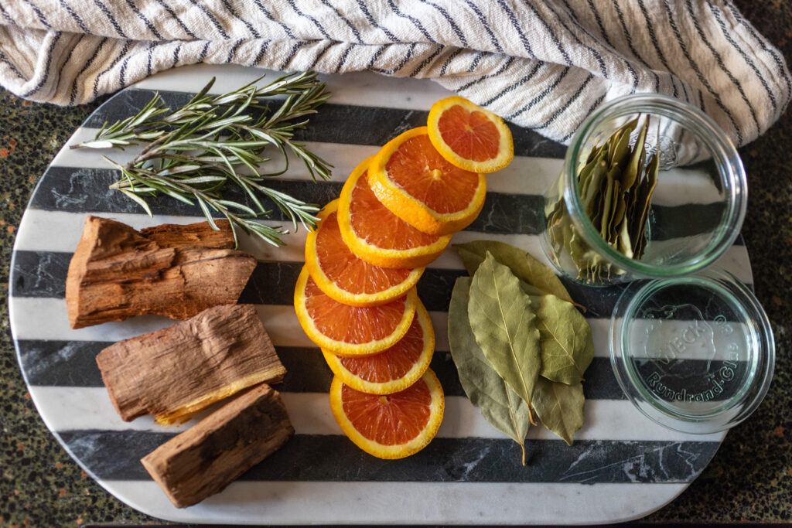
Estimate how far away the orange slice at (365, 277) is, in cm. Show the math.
Endpoints: (319, 213), (413, 287)
Actual size: about 6.6 cm
Size in pixels = sqrt((413 - 319)^2 + (287 - 213)^2) = 120 px
Focal length: about 1190 px
Distance = focal length * actual size / size in pixels = 1190 * 6.6 / 120 = 65.5 cm
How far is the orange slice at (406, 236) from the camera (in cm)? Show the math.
Endpoints: (350, 173), (435, 259)
Actual size: about 6.6 cm
Size in pixels = sqrt((435 - 350)^2 + (259 - 173)^2) = 121 px
Distance = focal length * actual size / size in pixels = 1190 * 6.6 / 121 = 64.9 cm
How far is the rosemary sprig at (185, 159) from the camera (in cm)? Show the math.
Endpoints: (72, 146), (329, 94)
Actual size: about 14.6 cm
Size in pixels = sqrt((329 - 72)^2 + (146 - 94)^2) = 262 px
Distance = focal length * actual size / size in pixels = 1190 * 14.6 / 262 = 66.3 cm
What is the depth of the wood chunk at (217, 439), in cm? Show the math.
Endpoints: (159, 487), (285, 407)
Actual size: about 8.0 cm
Size in pixels = sqrt((285 - 159)^2 + (487 - 407)^2) = 149 px
Distance = focal length * actual size / size in pixels = 1190 * 8.0 / 149 = 63.9 cm
